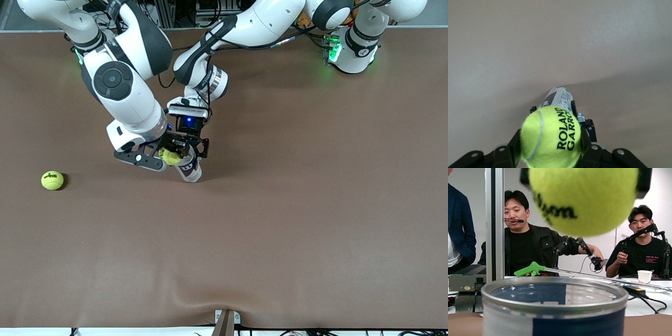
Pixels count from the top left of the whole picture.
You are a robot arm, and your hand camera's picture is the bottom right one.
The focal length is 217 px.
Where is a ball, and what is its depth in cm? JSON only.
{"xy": [584, 180], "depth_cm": 15.2}
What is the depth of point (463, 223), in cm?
164.3
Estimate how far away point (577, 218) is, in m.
0.175
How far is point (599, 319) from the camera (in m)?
0.099
